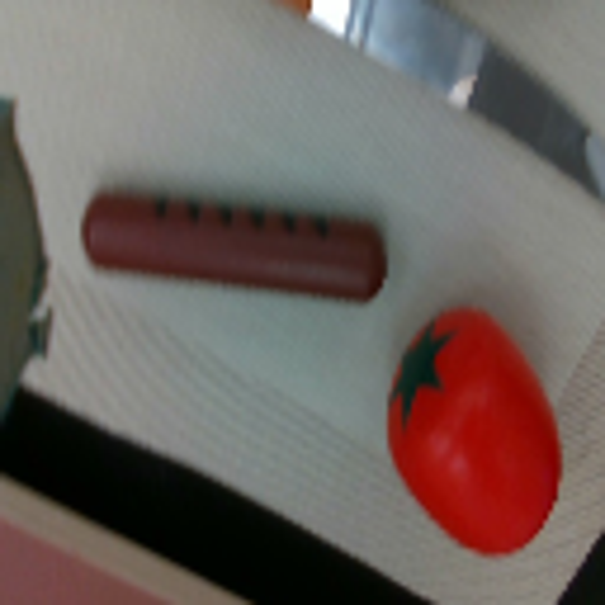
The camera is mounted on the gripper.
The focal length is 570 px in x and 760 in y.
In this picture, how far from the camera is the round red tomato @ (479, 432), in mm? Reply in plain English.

Looking through the camera, the round red tomato @ (479, 432) is about 176 millimeters away.

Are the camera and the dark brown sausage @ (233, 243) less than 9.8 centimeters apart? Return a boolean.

false

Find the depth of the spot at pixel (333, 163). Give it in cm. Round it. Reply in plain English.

The spot at pixel (333, 163) has a depth from the camera of 19 centimeters.

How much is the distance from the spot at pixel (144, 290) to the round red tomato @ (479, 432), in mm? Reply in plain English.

The estimated distance from the round red tomato @ (479, 432) to the spot at pixel (144, 290) is 120 millimeters.

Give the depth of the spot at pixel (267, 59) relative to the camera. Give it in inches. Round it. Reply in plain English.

The range from the camera to the spot at pixel (267, 59) is 7 inches.

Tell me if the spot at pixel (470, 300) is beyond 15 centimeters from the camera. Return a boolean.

true

